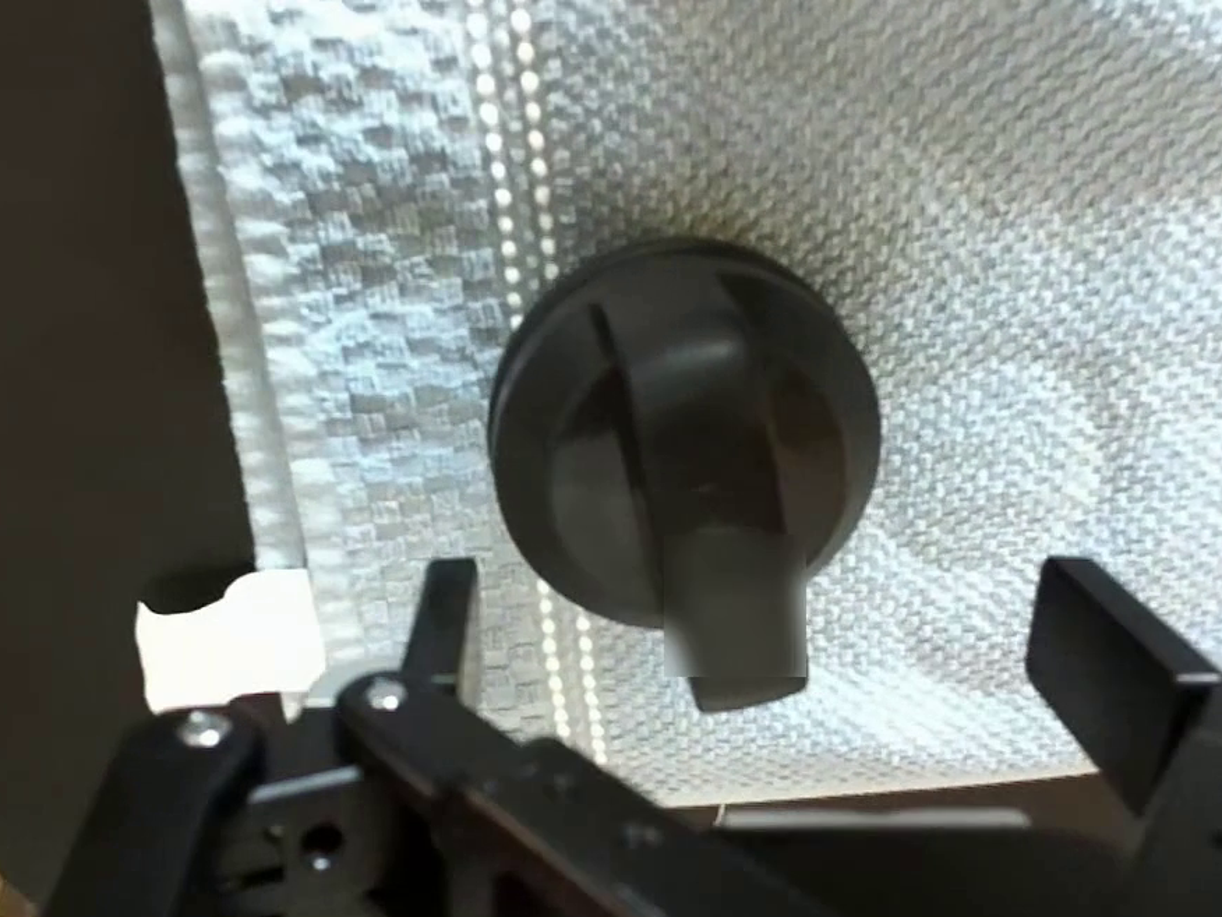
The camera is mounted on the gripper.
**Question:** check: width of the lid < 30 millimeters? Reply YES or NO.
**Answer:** NO

